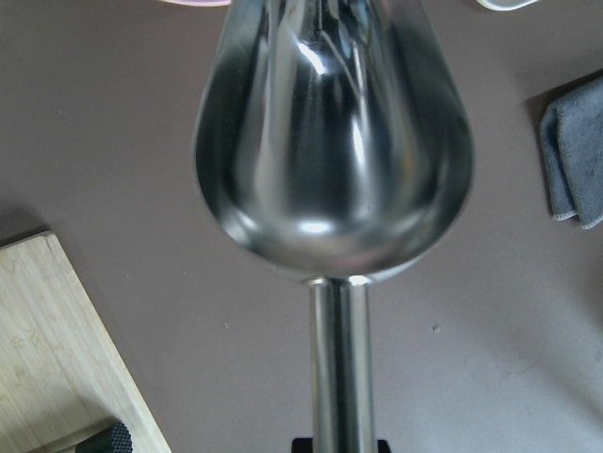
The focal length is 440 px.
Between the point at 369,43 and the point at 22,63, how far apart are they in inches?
11.66

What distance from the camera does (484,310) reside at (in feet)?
1.357

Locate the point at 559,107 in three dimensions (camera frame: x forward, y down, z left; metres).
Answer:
(0.352, -0.095, -0.208)

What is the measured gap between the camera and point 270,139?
0.416 ft

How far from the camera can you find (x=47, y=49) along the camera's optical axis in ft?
1.019

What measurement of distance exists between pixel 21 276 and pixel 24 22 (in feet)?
0.602

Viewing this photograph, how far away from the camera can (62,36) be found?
0.310 m

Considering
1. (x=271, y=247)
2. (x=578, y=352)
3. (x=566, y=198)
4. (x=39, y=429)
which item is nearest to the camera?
(x=271, y=247)

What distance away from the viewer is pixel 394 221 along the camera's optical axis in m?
0.133

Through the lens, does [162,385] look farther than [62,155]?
Yes

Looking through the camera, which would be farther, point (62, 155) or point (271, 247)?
point (62, 155)

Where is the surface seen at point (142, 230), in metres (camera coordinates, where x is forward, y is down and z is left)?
(0.350, 0.005, 0.128)

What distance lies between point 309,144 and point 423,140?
40 millimetres

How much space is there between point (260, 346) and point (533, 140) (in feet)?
0.988

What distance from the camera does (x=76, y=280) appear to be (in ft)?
1.130

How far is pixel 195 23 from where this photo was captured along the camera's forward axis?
0.320 meters

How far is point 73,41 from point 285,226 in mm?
276

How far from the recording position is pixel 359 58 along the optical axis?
12.2 cm

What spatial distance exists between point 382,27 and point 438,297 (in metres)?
0.321

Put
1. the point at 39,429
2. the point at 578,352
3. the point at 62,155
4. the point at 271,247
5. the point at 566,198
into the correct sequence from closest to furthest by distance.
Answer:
1. the point at 271,247
2. the point at 62,155
3. the point at 39,429
4. the point at 566,198
5. the point at 578,352

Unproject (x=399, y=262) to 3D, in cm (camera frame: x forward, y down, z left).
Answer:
(14.0, 1.2, -3.1)

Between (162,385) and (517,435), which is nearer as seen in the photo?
(162,385)

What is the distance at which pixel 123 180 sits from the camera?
0.339 m
